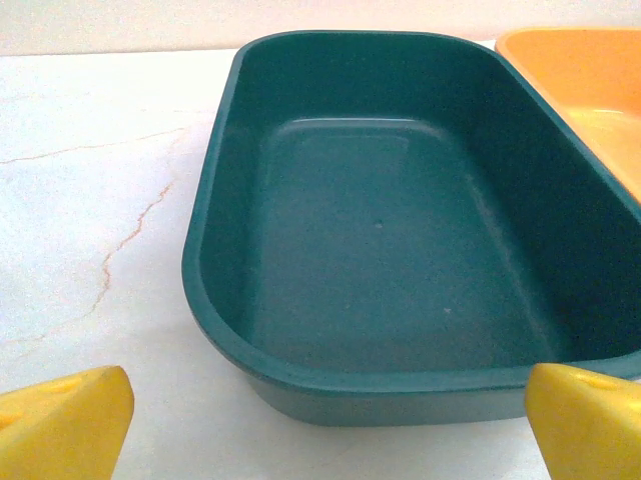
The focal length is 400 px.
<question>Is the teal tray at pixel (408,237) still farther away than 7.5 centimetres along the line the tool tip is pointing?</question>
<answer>Yes.</answer>
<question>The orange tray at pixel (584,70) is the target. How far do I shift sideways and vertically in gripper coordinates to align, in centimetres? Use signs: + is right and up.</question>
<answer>(19.9, 5.9)</answer>
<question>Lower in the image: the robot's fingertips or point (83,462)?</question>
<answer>Point (83,462).</answer>
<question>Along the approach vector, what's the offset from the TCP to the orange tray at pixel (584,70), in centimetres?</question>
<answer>25.8</answer>
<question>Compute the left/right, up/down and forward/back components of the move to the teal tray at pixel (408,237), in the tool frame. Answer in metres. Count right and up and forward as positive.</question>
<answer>(0.046, -0.022, 0.129)</answer>
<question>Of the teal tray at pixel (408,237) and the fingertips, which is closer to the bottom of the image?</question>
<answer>The fingertips.</answer>
